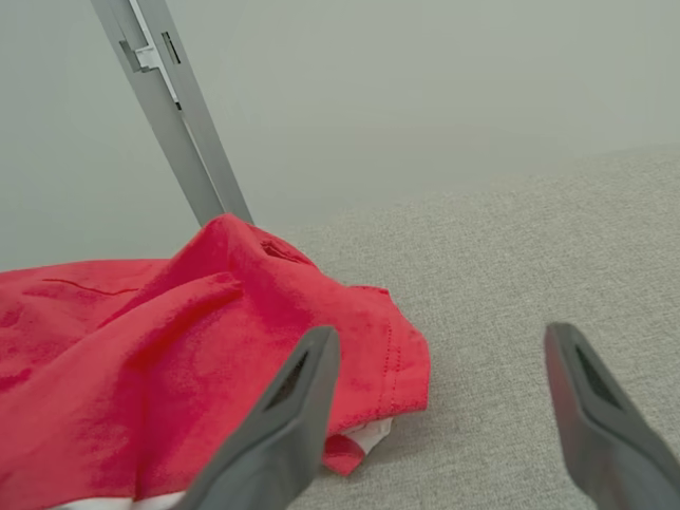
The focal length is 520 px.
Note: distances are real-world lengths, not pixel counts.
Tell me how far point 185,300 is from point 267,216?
19.97 inches

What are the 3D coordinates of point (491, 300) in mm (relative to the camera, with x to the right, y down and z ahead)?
(85, 25, 281)

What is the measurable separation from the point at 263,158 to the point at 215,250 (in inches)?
17.84

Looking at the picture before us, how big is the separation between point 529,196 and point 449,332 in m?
0.175

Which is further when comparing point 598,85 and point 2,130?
point 2,130

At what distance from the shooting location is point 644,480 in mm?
64

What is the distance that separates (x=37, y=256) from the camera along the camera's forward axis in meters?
0.808

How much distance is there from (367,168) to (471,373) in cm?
52.5

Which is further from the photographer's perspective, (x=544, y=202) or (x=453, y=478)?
(x=544, y=202)

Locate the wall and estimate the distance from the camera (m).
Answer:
(486,49), 0.652 m

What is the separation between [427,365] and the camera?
0.207 meters

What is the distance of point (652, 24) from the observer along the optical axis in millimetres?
629

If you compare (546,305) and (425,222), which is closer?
(546,305)

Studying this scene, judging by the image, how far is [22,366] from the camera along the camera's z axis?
269 mm

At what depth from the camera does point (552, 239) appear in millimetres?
320

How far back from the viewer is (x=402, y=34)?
25.54 inches

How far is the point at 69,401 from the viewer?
0.219 metres

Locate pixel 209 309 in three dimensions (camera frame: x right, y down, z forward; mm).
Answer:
(-63, 28, 271)
